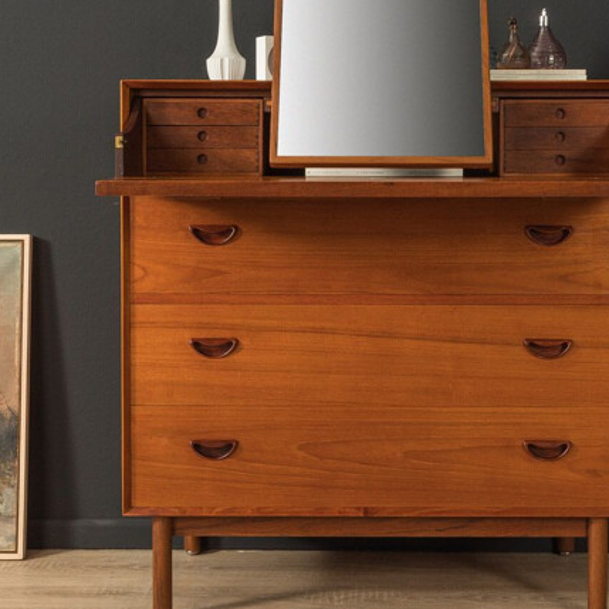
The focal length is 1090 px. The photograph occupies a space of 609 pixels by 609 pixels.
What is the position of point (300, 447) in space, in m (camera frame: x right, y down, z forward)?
(-0.01, 0.36, 2.75)

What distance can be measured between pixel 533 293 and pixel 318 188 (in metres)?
0.60

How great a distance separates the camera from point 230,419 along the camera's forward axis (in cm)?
275

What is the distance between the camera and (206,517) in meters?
2.81

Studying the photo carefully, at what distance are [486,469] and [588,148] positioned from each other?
2.92 feet

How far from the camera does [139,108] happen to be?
2.92 metres

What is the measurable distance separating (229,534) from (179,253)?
721mm

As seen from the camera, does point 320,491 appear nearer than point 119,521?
Yes

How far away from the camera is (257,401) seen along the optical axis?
274 cm

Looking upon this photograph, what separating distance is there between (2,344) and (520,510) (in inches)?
65.0

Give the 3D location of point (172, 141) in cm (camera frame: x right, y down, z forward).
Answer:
(-35, -44, 295)

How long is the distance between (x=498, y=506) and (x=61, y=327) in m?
1.48

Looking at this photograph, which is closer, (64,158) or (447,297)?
(447,297)

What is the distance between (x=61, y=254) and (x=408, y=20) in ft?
4.29

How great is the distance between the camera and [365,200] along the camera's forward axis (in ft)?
8.84

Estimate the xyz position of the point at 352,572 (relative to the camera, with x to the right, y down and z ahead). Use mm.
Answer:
(141, 775, 3191)

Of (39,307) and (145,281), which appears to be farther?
(39,307)

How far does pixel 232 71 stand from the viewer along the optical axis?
3057mm

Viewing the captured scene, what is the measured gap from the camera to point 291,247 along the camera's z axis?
2.70m

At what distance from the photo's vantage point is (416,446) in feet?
8.93

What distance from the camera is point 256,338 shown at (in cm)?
273
